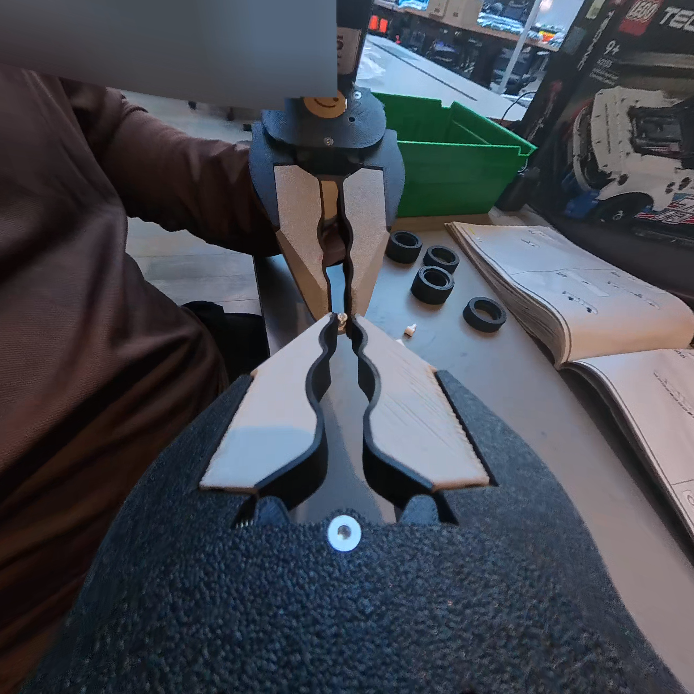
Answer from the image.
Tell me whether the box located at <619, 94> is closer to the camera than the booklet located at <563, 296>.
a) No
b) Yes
a
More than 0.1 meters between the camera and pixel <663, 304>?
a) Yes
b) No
a
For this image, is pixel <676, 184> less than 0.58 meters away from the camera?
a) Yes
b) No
a
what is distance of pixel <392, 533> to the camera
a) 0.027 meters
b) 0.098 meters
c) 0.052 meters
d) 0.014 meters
c
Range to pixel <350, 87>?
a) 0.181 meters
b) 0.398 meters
a
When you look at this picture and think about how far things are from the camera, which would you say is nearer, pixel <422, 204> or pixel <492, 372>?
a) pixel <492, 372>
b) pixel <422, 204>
a
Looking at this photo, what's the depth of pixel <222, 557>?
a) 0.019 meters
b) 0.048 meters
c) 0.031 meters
b
